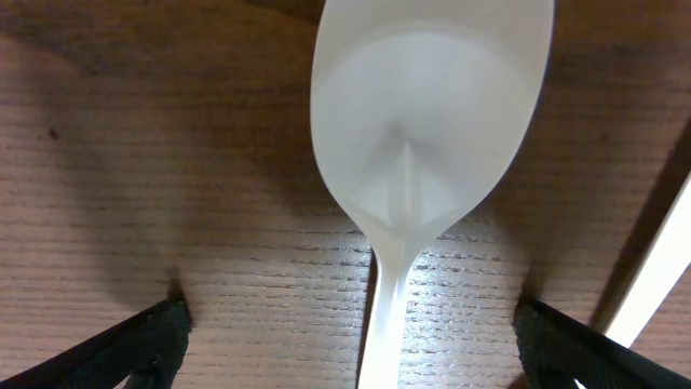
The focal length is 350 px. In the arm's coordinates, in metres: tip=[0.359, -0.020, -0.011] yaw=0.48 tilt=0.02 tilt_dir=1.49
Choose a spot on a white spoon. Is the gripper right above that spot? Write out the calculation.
White spoon: pixel (428, 71)
Where the gripper would land: (344, 316)
Gap right in the image ~ 0.014 m
Gap up in the image ~ 0.065 m
Image right, in the arm's axes = (cos(yaw), sin(yaw)) = (cos(0.48), sin(0.48)) = (0.887, 0.462)
Image up, in the arm's axes = (-sin(yaw), cos(yaw)) = (-0.462, 0.887)
Move = gap right * image right + gap up * image up = 0.014 * (0.887, 0.462) + 0.065 * (-0.462, 0.887) = (-0.018, 0.064) m
New position = tip + move = (0.359, -0.020) + (-0.018, 0.064) = (0.341, 0.044) m
Length of the move = sqrt((-0.018)**2 + 0.064**2) = 0.066 m
Lined up (within 0.02 m)? 0.066 >= 0.02, so no
